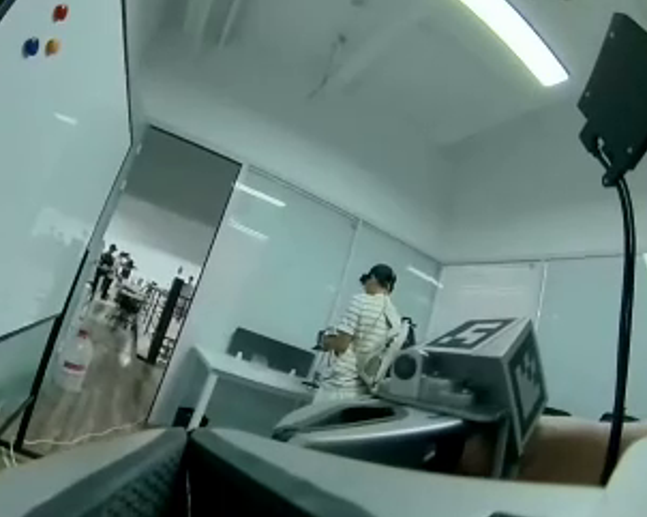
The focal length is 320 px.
- The whiteboard at pixel 9,217 or the surface at 43,385, which one's closer?
A: the whiteboard at pixel 9,217 B: the surface at 43,385
- A: the whiteboard at pixel 9,217
- The surface at 238,224 or the surface at 110,67, which one's closer?
A: the surface at 238,224 B: the surface at 110,67
- B: the surface at 110,67
- The surface at 309,114 or the surface at 427,262, which one's closer?
A: the surface at 309,114 B: the surface at 427,262
- A: the surface at 309,114
- The surface at 292,174 or the surface at 423,279, which one's closer?
A: the surface at 423,279 B: the surface at 292,174
- B: the surface at 292,174
- how far between the surface at 110,67 and the surface at 292,174
A: 2 ft B: 7 ft C: 14 ft D: 4 ft
- B: 7 ft
